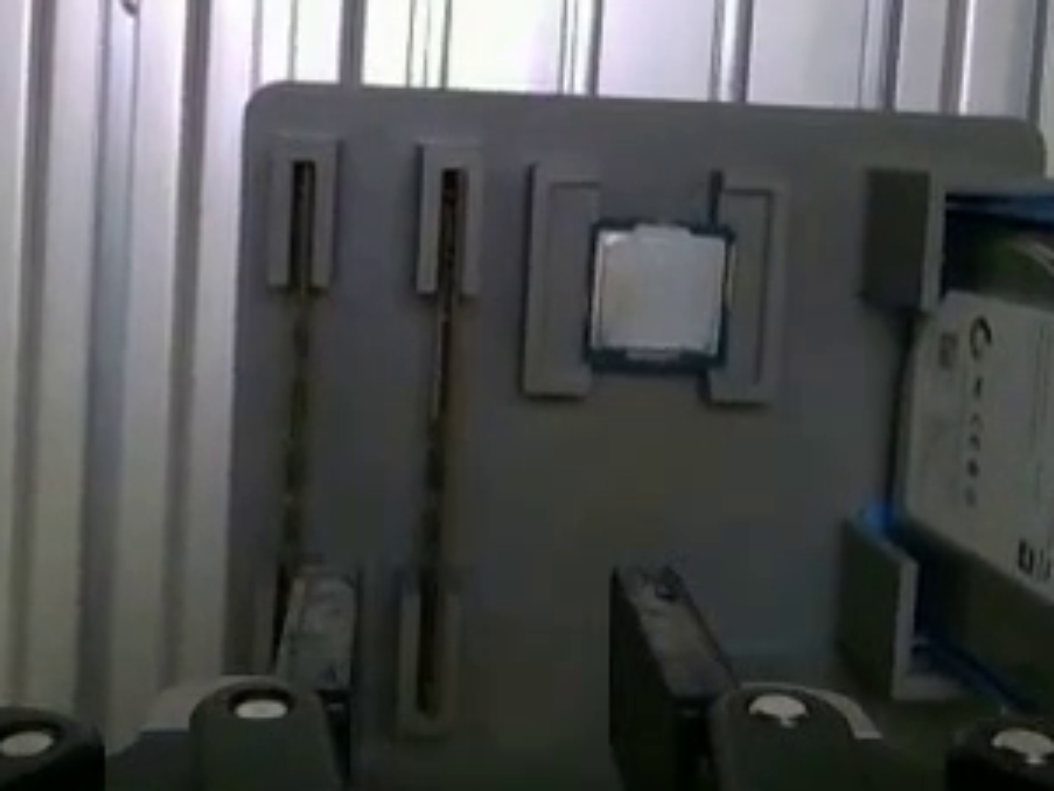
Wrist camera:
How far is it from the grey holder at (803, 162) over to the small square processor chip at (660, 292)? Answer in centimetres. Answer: 5.1
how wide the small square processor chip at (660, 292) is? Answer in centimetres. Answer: 3.2
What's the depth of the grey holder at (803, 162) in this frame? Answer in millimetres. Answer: 353
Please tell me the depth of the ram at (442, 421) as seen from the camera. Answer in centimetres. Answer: 35.3
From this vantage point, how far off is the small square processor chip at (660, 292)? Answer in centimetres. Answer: 34.4
